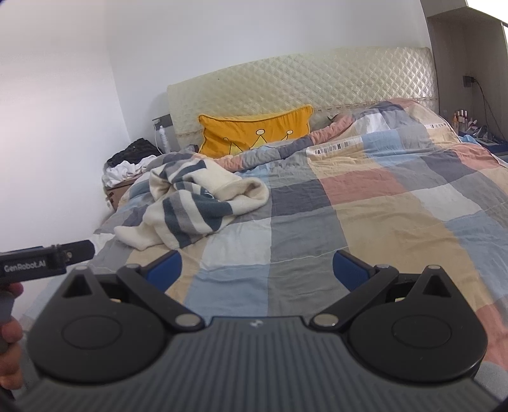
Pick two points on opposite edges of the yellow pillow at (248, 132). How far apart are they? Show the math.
True size ~ 61.3 cm
Endpoints: (203, 136), (309, 127)
Apparent size = sqrt((309 - 203)**2 + (136 - 127)**2) = 106 px
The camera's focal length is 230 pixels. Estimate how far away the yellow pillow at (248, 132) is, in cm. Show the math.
Depth = focal length * true size / apparent size = 230 * 61.3 / 106 = 133.0 cm
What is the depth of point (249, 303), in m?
0.39
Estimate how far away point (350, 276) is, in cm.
10.3
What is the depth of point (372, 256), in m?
0.41
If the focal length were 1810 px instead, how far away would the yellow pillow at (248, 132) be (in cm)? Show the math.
Depth = focal length * true size / apparent size = 1810 * 61.3 / 106 = 1046.7 cm
